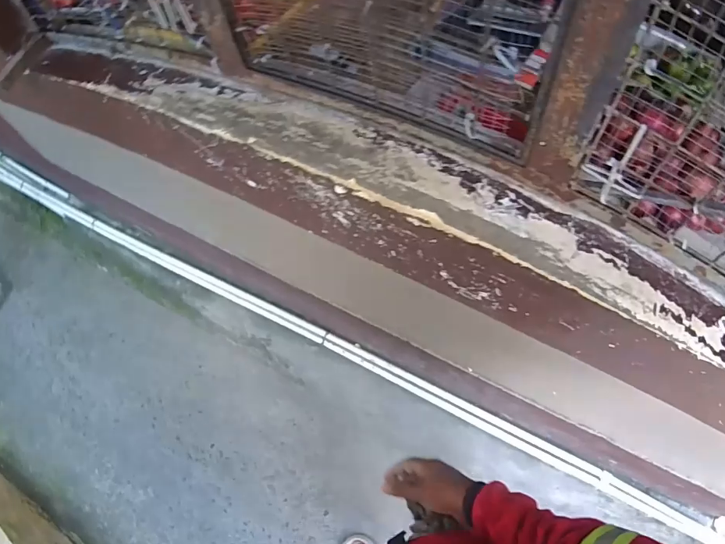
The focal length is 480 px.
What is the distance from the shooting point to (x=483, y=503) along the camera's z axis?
1.610ft

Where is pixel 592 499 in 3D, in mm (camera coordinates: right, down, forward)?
(658, 637, 1146)

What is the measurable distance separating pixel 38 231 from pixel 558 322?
7.119 feet

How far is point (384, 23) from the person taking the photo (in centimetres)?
39.4

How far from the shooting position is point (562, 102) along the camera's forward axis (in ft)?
1.158

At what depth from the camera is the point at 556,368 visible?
92.2 cm

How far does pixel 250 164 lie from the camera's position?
589mm

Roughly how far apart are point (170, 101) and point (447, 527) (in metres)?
0.673

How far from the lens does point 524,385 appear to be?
0.971 m

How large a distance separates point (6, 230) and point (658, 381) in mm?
2609

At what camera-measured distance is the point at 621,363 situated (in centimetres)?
51.9

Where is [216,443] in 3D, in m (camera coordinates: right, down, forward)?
(-0.480, 0.545, 1.435)

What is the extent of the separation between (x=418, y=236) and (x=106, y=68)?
1.831ft

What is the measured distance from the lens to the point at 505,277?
1.669 feet

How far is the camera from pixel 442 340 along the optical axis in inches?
39.85

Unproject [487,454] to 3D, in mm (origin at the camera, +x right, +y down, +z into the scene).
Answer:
(351, 510, 1249)
